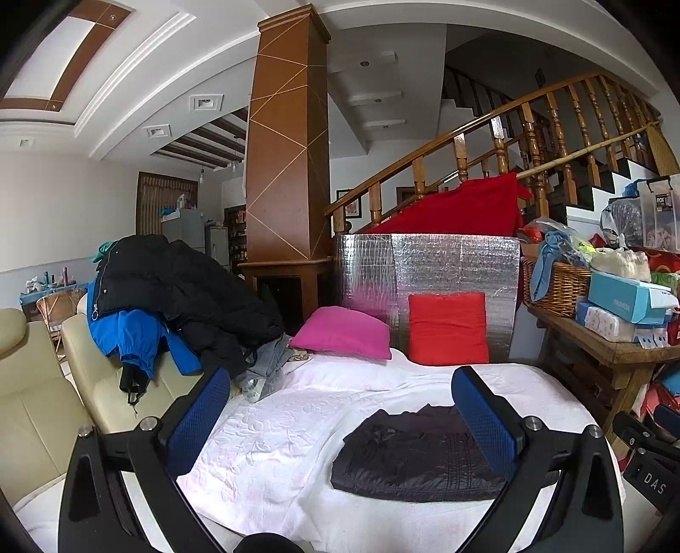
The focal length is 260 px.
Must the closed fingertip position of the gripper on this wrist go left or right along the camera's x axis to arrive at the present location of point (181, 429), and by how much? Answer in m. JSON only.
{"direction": "left", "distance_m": 0.053}

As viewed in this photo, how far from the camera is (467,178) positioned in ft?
4.040

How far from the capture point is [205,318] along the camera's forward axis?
73.9 cm

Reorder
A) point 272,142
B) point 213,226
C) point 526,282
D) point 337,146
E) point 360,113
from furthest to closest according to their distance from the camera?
point 213,226
point 337,146
point 360,113
point 272,142
point 526,282

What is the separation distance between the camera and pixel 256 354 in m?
0.952

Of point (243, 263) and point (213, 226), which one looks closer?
point (243, 263)

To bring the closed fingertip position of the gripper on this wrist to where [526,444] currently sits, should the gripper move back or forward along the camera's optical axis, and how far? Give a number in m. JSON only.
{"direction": "back", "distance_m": 0.073}

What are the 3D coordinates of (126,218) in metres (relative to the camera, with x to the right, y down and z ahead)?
(-3.392, -1.183, 3.007)

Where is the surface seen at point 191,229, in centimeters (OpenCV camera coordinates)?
(-261.0, -110.8, 399.6)

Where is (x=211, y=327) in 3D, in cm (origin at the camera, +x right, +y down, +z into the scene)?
(-40.7, 11.3, 75.5)

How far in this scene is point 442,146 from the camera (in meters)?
1.245

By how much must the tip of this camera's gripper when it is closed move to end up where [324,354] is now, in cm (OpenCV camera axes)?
(-6.2, 22.2, 93.4)

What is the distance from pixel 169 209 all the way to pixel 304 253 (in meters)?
4.029

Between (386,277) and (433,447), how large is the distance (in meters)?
0.982

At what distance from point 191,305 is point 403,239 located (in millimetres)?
1039

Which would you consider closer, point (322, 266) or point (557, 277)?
point (557, 277)

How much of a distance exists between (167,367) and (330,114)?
11.405ft

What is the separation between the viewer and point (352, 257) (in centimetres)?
140.2

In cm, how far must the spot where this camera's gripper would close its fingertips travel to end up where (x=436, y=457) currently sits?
51.2

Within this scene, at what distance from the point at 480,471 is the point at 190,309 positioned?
0.871 meters

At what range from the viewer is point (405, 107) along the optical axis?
305.8 centimetres

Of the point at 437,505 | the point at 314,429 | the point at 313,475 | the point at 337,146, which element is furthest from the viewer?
the point at 337,146

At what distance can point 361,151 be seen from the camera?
4282mm

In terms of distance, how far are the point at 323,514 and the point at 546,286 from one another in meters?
1.047

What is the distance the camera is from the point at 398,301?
138.2 cm

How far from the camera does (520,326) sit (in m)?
1.186

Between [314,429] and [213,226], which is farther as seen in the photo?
[213,226]
